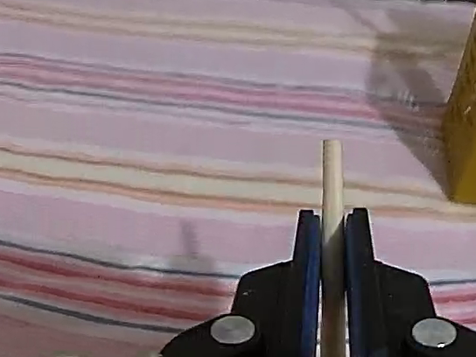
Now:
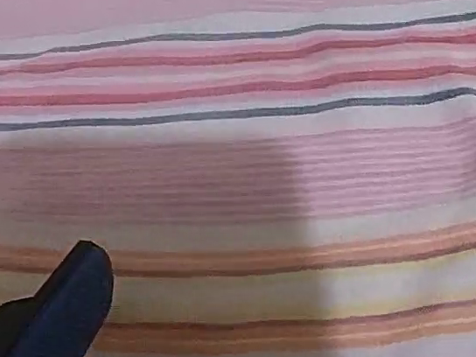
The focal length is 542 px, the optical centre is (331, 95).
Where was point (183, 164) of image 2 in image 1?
out of view
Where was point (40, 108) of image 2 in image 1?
[135, 314]
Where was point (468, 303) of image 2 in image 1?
out of view
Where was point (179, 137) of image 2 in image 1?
hidden
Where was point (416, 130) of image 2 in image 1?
out of view
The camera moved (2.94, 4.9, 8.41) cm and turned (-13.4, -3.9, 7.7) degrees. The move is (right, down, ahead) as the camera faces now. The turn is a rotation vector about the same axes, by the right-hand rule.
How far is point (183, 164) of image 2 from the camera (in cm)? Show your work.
Same point in image 1: out of view, so can't triangulate
Estimated depth ≈ 13.9 cm
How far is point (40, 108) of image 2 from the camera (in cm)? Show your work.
Same point in image 1: (135, 314)
Lens distortion: too large to triangulate
Estimated depth ≈ 15.0 cm
